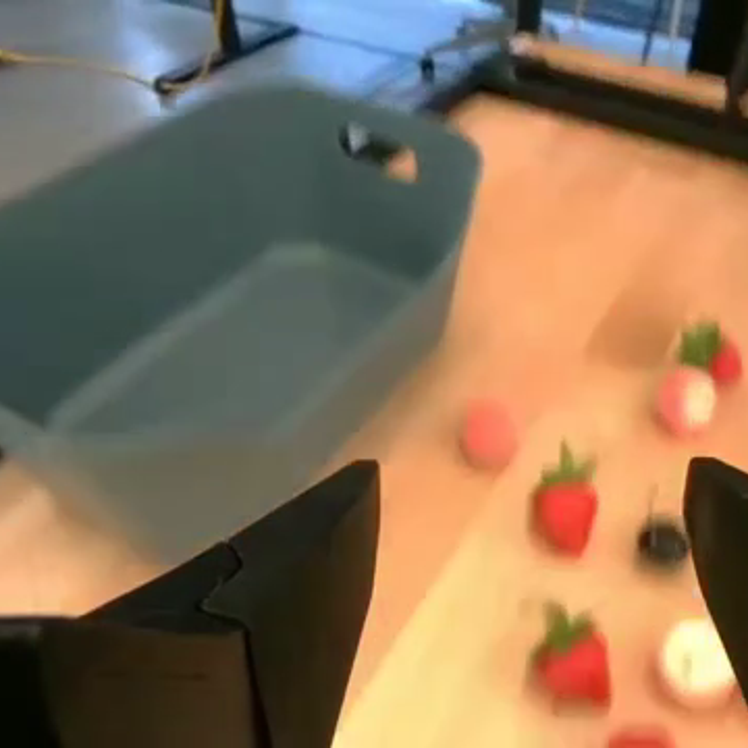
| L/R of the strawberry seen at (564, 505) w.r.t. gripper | right |
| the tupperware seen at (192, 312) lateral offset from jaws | 0.19 meters left |
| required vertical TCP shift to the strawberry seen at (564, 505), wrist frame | 0.11 meters down |
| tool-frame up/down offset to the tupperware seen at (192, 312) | 0.05 meters down |
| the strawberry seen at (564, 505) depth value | 0.33 meters |
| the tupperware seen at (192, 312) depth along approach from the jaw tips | 0.34 meters |
